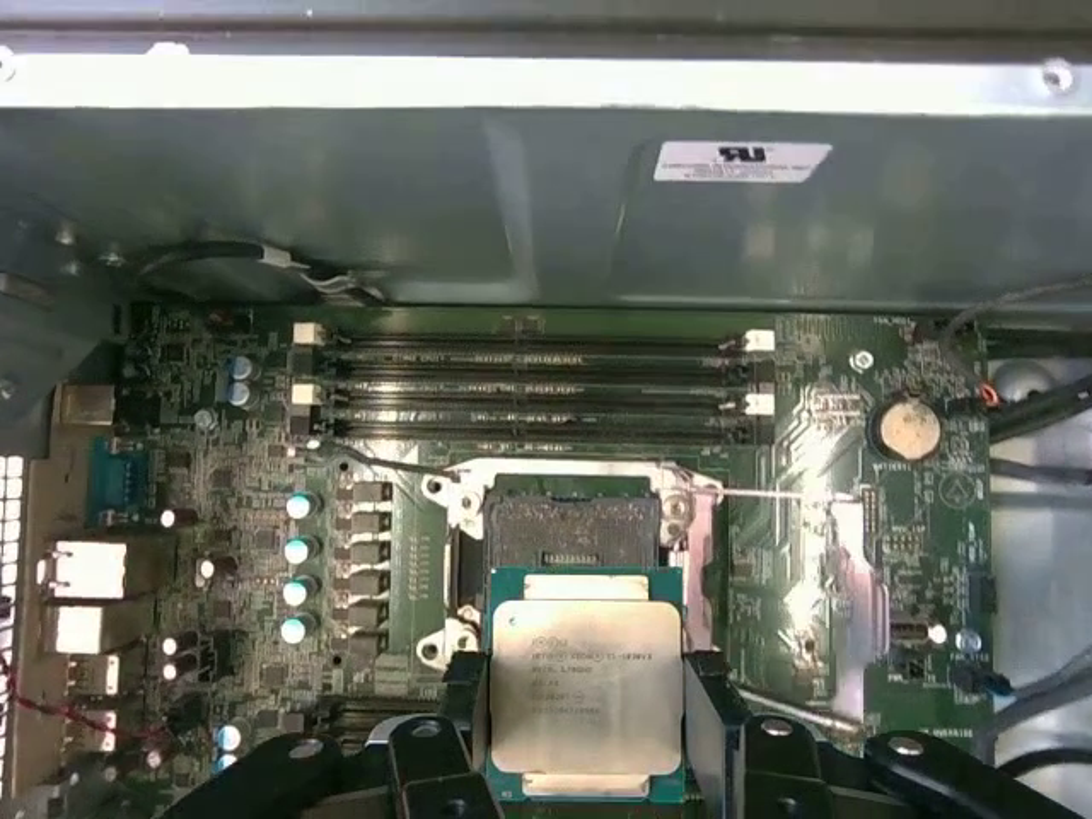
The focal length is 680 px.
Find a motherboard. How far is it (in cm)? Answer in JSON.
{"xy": [316, 482], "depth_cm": 23.5}
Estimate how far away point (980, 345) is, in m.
0.23
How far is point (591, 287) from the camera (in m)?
0.22
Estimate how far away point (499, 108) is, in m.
0.09
